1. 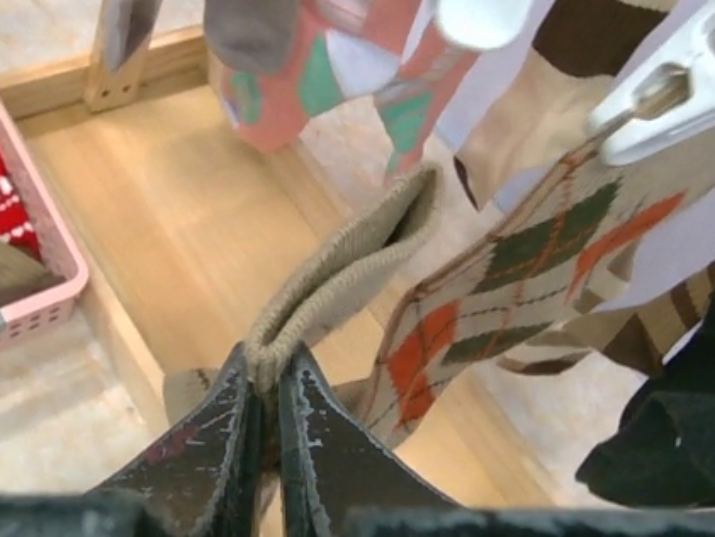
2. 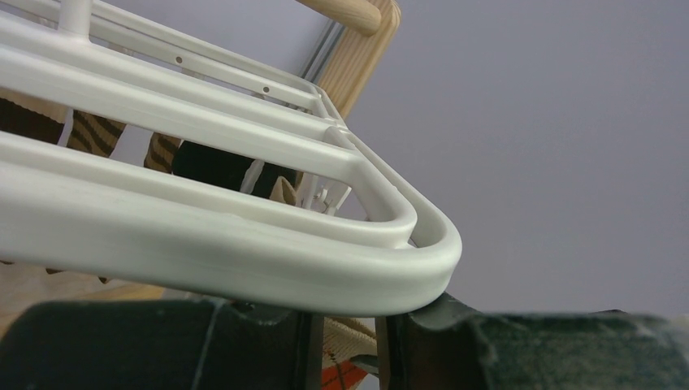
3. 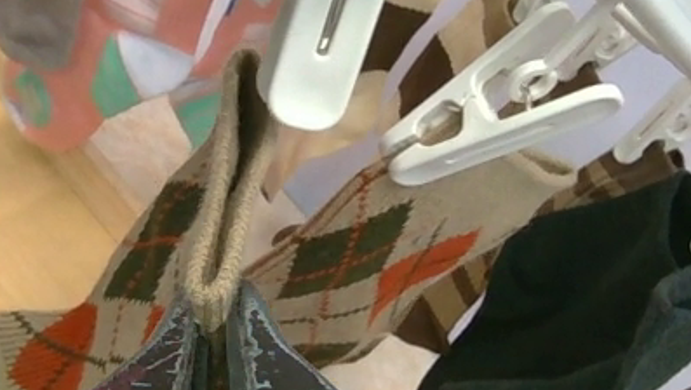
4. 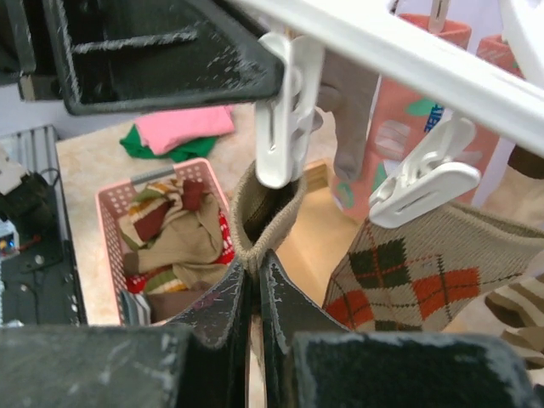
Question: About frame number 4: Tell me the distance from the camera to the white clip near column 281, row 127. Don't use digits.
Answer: Five inches

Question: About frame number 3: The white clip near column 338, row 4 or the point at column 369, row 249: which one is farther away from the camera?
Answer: The point at column 369, row 249

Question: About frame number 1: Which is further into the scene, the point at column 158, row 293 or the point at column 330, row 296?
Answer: The point at column 158, row 293

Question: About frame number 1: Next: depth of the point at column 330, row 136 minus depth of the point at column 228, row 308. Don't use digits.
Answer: Five inches

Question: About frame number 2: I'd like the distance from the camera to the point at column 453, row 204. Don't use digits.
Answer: Twenty-four inches

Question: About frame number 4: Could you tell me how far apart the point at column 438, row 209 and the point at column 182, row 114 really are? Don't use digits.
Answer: Twenty-eight inches

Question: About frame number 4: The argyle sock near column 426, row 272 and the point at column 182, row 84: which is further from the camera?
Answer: The argyle sock near column 426, row 272

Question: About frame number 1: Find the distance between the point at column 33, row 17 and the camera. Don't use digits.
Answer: Twenty-seven inches

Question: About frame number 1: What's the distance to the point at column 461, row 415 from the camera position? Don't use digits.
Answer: Twenty-five inches

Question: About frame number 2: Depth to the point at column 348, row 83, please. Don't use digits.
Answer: Fourteen inches

